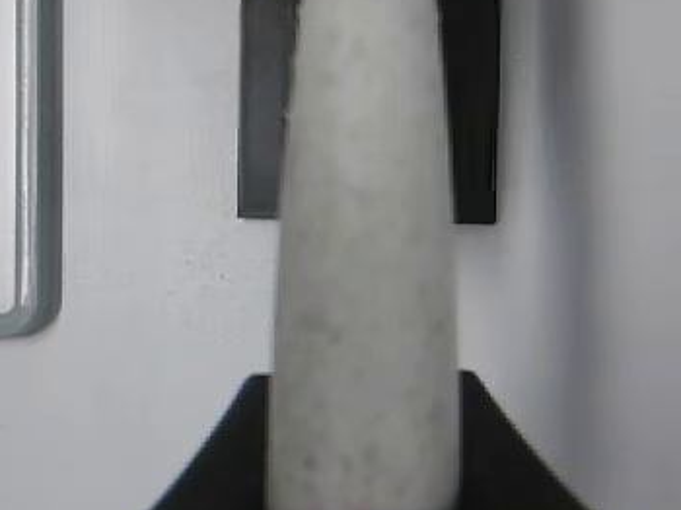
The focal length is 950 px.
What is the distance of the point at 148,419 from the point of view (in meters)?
0.301

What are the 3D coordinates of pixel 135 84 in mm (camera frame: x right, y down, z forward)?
(-63, -52, 297)

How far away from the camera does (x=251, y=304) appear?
0.977 feet

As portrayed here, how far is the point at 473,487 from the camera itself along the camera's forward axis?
0.090 meters

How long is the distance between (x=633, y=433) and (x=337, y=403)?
230 mm

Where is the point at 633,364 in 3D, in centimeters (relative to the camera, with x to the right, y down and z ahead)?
(9.0, 3.4, 29.1)

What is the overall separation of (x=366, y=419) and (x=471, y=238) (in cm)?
21.2

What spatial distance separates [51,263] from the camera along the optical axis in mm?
298

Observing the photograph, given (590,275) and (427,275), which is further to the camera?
(590,275)

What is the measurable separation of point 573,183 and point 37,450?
0.609ft

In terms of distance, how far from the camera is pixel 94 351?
0.988 feet

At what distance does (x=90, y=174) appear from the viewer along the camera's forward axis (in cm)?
29.9

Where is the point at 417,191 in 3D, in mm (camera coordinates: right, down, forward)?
(7, -6, 88)

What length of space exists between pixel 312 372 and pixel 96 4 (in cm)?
23.8

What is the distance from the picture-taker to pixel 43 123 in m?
0.295

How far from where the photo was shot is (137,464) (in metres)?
0.302

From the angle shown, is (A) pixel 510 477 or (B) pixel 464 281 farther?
(B) pixel 464 281

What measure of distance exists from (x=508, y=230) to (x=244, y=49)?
0.098 meters

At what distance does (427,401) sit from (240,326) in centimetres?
21.5

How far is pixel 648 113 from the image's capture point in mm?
287
